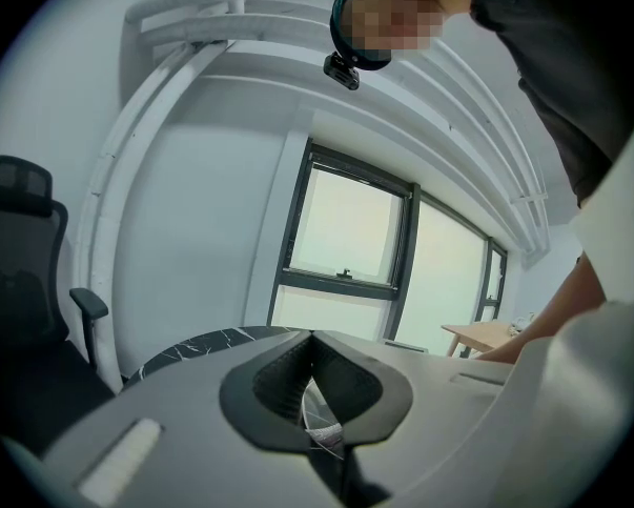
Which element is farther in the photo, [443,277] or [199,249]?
[443,277]

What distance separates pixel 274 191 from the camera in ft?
2.02

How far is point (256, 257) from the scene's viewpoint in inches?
23.79

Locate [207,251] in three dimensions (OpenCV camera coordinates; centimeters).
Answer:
(-44.6, -0.9, 56.7)

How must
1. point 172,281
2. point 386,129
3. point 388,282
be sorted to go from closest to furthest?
point 172,281 < point 386,129 < point 388,282

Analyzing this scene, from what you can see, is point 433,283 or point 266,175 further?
point 433,283

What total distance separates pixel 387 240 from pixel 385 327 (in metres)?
0.68

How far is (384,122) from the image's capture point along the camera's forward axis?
777 mm

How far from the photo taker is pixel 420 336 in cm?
128.1

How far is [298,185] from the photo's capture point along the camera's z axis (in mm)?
907

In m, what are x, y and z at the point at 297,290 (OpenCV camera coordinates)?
(-0.129, 0.239, 1.003)

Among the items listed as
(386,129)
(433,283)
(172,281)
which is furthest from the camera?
(433,283)

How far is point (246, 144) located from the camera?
0.59 meters

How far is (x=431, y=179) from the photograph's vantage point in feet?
3.29

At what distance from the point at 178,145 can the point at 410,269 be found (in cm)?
162.2

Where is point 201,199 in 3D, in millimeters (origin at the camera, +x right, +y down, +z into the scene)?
(-486, -233, 556)

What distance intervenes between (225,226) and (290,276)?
47.6 cm

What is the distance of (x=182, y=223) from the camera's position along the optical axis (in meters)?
0.54

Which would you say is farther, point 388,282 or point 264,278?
point 388,282

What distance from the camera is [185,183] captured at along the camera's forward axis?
53.5 cm

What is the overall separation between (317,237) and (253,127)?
2.378ft

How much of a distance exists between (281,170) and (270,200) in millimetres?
141

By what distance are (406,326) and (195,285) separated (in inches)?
60.72
